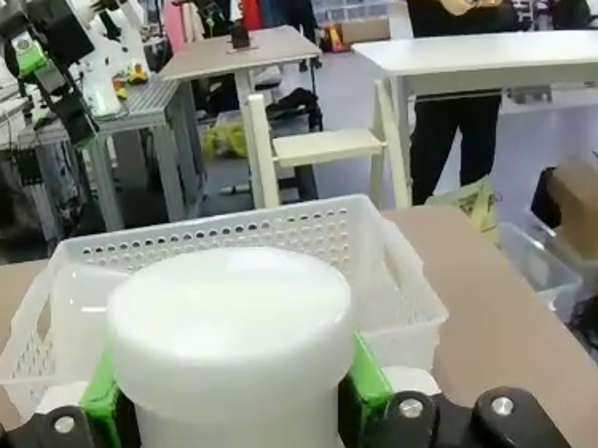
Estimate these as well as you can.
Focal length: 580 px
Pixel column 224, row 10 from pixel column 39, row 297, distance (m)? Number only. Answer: 3.19
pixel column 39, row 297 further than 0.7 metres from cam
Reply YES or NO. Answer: NO
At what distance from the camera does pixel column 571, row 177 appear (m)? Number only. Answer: 1.96
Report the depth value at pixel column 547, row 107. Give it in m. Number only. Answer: 4.13
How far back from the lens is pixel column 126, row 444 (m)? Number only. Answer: 0.12
